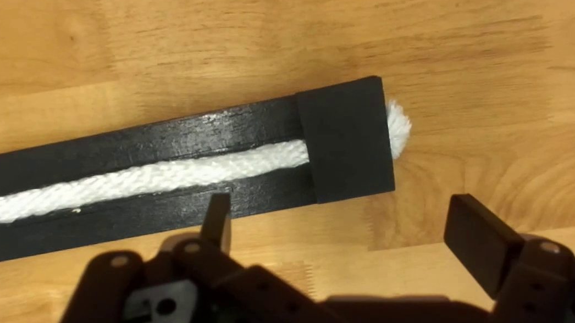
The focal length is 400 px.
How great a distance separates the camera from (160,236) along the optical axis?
1.007ft

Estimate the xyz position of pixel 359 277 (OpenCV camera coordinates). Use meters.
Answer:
(0.056, 0.091, 0.318)

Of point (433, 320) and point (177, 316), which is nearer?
point (433, 320)

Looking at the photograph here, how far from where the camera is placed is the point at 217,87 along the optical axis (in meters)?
0.287

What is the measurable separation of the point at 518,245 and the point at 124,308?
0.377 feet

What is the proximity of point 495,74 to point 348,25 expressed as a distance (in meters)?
0.108

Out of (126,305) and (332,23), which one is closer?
(126,305)

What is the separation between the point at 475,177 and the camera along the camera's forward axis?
30.4 centimetres

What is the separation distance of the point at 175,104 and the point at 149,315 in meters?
0.203

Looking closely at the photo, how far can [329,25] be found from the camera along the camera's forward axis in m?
0.281

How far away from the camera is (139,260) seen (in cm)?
10.7

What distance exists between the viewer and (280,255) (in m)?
0.313

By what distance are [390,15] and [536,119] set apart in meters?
0.128

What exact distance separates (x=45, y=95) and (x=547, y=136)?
363mm

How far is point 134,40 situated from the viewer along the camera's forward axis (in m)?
0.280

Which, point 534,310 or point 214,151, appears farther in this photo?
point 214,151

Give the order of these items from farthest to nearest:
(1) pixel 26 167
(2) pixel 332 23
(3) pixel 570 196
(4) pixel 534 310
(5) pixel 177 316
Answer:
1. (3) pixel 570 196
2. (2) pixel 332 23
3. (1) pixel 26 167
4. (5) pixel 177 316
5. (4) pixel 534 310

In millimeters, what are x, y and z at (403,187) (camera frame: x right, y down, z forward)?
(86, 19, 304)

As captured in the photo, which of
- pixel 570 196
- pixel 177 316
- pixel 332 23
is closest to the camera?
pixel 177 316

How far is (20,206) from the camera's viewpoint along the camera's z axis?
0.793 feet

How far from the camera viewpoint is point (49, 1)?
0.897 ft

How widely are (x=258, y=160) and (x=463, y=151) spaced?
0.156 meters

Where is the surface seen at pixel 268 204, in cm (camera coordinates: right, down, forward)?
(-1.2, 2.6, 24.9)
